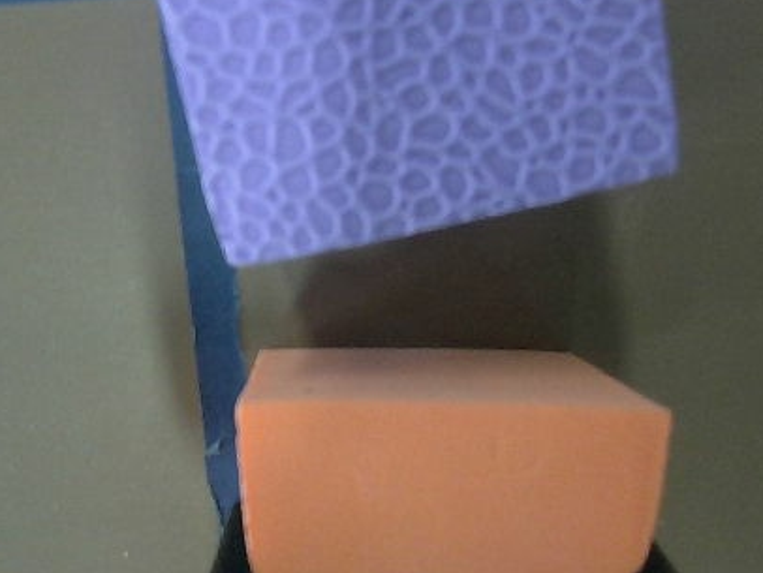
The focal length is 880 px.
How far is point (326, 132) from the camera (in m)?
0.11
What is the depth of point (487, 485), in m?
0.13
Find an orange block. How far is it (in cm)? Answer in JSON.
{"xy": [451, 504], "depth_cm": 12.7}
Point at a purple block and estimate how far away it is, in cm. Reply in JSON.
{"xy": [410, 57], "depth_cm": 10.5}
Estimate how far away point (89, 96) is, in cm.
16.9
